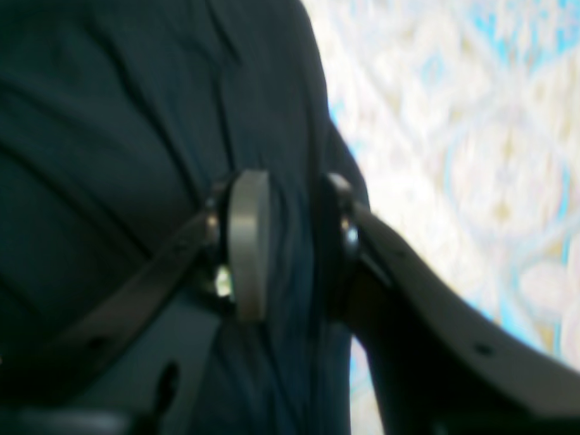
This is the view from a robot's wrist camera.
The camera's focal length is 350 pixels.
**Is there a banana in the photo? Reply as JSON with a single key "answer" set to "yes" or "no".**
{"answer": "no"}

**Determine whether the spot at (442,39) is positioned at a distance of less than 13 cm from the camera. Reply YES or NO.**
NO

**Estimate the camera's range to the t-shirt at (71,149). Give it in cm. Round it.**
22 cm

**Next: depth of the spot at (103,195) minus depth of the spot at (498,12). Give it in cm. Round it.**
-4 cm

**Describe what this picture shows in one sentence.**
A blurry close-up shows gripper fingers over a crumpled dark cloth lying on a pale surface with a blue and tan pattern.

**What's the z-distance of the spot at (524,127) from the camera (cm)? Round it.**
25 cm

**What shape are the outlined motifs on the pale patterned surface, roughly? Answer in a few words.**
Rounded, like circles

